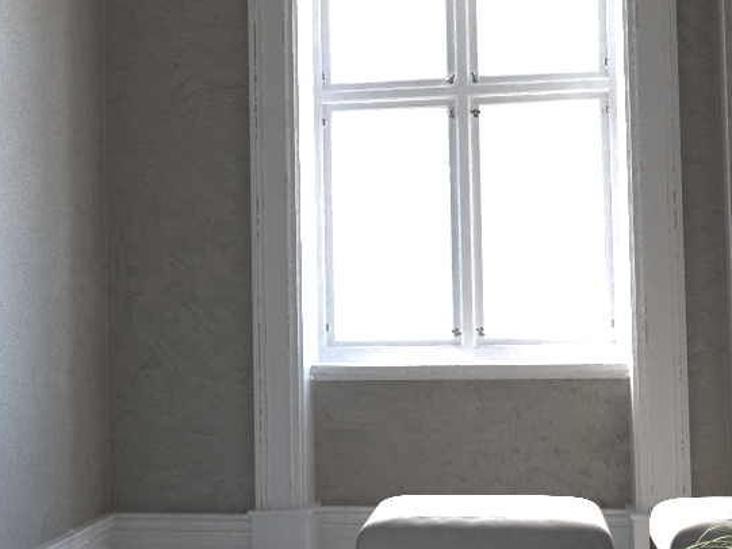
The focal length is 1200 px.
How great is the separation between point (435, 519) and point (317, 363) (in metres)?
1.58

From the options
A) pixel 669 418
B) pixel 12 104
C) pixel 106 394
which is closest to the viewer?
pixel 12 104

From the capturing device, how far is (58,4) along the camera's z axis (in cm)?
469

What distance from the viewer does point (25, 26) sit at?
436 centimetres

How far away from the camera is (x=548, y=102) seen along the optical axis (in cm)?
534

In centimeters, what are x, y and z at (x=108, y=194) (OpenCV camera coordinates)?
(-112, -35, 518)

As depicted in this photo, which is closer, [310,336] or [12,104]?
[12,104]

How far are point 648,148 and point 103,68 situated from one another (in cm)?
234

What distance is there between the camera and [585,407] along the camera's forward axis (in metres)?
5.11

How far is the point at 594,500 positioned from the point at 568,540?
1324mm

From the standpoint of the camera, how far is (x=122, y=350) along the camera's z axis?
16.9 feet

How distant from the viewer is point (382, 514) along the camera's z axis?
4018 mm

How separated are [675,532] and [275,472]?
5.97ft

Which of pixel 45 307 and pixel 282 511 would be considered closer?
pixel 45 307

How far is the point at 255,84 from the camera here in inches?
200

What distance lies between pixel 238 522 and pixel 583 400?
5.05 feet

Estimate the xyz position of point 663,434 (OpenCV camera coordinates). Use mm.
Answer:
(1181, 637, 4825)

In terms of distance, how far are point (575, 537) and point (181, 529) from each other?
6.31 feet

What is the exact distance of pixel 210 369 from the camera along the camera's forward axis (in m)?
5.10

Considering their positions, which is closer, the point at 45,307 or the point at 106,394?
the point at 45,307

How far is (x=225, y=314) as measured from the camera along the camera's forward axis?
5099 millimetres

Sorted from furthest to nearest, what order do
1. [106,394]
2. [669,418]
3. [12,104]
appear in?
[106,394], [669,418], [12,104]

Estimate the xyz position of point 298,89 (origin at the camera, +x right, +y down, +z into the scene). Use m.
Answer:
(-0.29, -0.79, 5.08)
